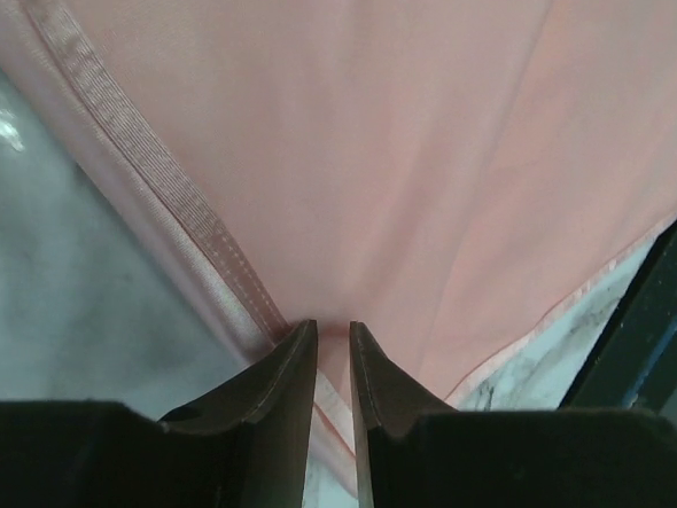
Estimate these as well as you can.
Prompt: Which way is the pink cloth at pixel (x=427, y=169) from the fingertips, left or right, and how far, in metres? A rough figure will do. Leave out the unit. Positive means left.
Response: -0.03

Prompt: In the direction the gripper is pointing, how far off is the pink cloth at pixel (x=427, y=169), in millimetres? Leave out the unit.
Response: 41

